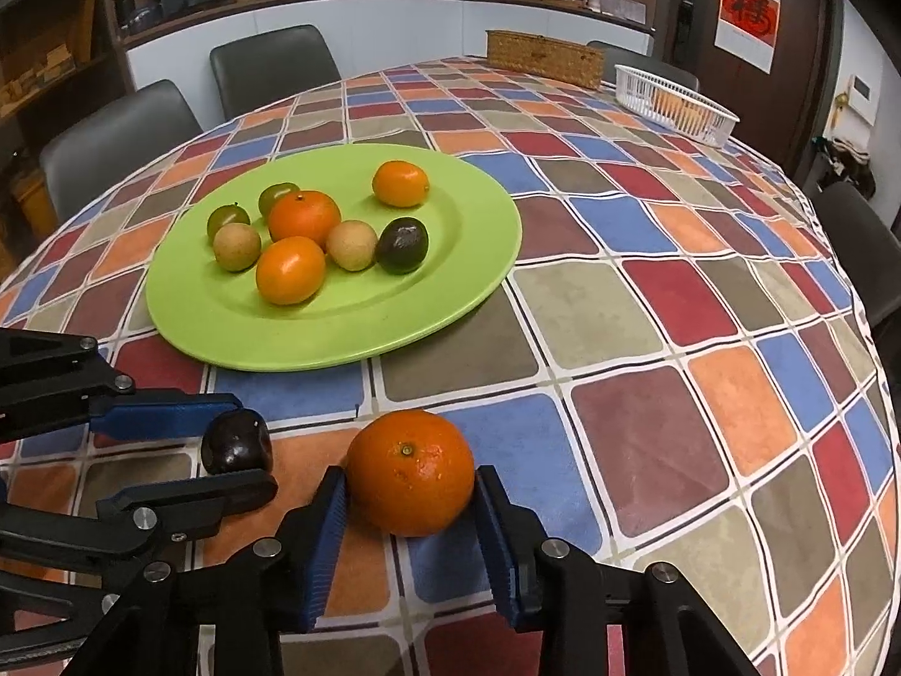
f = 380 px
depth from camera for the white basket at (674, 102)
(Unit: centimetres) Roughly 39.7 centimetres.
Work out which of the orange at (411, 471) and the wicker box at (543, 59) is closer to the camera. The orange.
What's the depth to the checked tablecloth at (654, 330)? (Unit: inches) Roughly 6.8 inches.
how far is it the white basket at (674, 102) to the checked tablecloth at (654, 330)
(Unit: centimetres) Roughly 57.1 centimetres.
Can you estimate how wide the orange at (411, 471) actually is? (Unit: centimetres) Roughly 3.7 centimetres.
